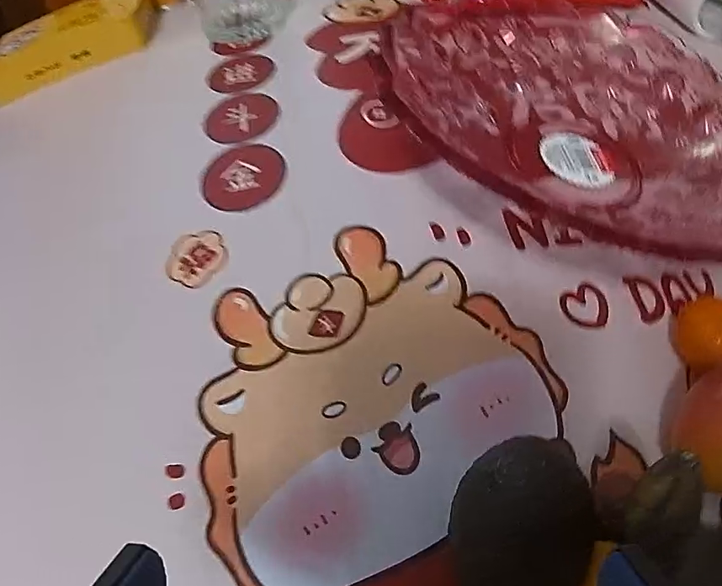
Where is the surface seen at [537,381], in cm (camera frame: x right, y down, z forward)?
(8.5, 4.1, 23.7)

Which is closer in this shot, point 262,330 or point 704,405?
point 704,405

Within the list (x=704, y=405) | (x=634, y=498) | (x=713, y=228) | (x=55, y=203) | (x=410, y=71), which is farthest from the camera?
(x=55, y=203)

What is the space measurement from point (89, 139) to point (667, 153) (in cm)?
43.7

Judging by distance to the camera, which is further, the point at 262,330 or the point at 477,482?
the point at 262,330

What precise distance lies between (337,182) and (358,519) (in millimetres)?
198

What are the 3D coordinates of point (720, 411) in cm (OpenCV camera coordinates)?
(15.3, 4.2, 17.7)

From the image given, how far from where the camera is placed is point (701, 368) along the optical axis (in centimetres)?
22.5

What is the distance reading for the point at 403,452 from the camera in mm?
219

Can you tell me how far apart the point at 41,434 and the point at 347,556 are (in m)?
0.17

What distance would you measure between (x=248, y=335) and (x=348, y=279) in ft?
0.20

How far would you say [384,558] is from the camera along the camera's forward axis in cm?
19.3

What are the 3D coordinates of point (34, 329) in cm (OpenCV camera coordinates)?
(-19.4, 1.2, 26.5)

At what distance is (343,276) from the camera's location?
274mm

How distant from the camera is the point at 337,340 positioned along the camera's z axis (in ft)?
0.83

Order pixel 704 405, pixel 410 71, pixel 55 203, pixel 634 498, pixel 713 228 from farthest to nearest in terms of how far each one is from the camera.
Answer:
pixel 55 203
pixel 410 71
pixel 713 228
pixel 704 405
pixel 634 498

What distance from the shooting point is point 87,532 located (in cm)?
19.9

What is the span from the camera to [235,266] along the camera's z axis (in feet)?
0.92

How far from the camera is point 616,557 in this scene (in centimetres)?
9.1

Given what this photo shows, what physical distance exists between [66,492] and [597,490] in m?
0.26

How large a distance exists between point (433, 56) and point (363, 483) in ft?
0.89

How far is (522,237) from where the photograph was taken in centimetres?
28.8

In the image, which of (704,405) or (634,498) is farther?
(704,405)
